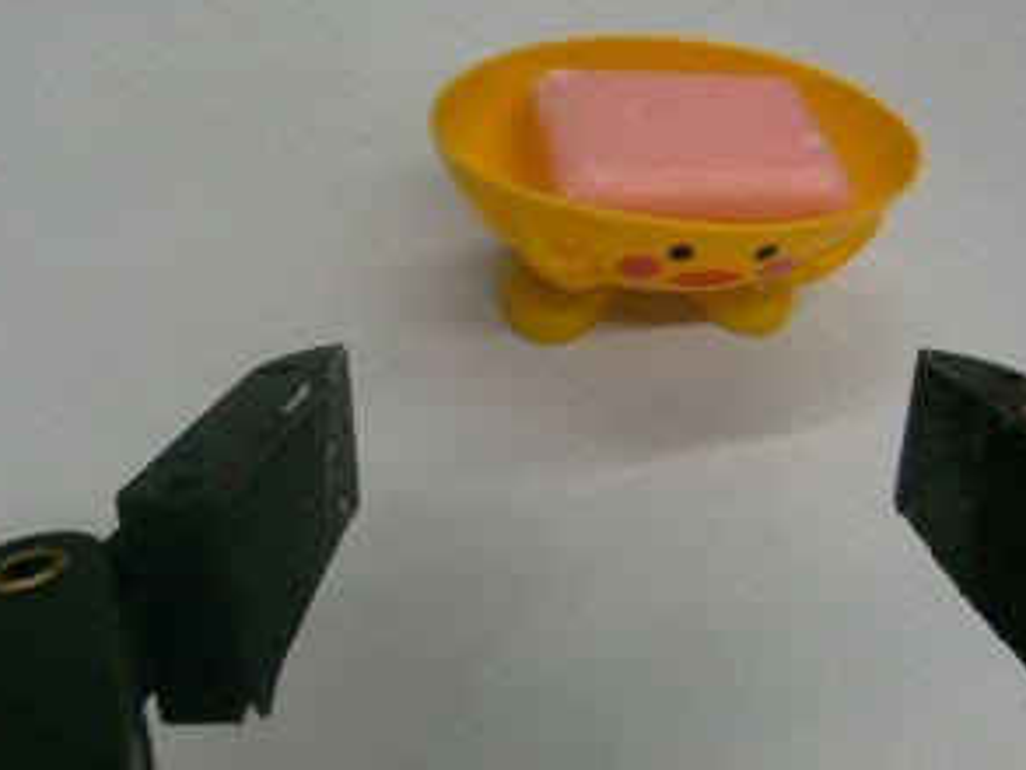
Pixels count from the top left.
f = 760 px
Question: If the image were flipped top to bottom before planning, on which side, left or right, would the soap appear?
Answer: right

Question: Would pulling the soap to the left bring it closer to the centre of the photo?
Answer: yes

